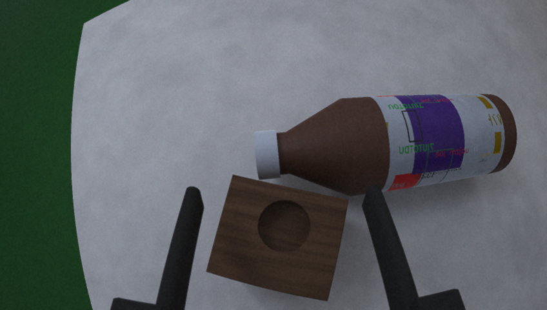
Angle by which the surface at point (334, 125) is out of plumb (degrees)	62
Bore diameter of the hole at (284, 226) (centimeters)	2.6
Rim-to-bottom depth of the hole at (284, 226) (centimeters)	1.0
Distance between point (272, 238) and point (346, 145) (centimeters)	6.2
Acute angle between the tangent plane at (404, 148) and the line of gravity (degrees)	63
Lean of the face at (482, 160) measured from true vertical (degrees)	36
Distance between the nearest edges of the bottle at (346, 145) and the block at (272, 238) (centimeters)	0.6
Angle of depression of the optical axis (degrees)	69
